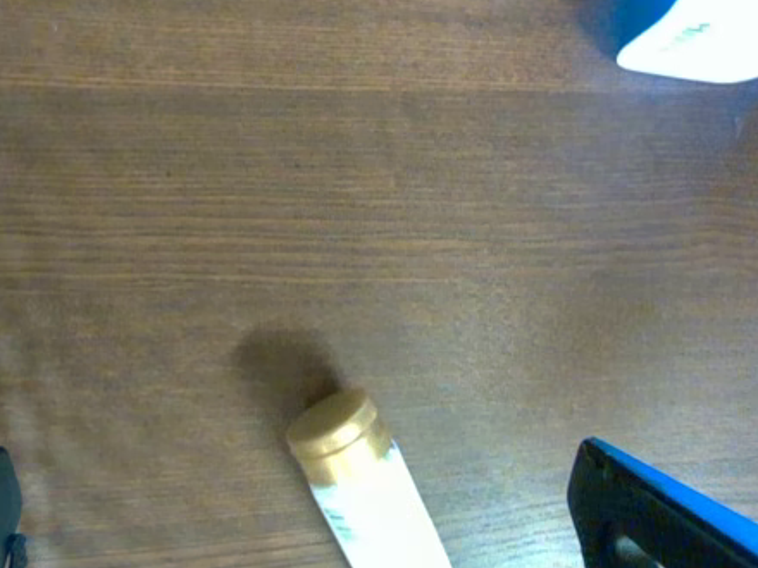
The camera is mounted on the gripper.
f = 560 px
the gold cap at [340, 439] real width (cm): 4.3
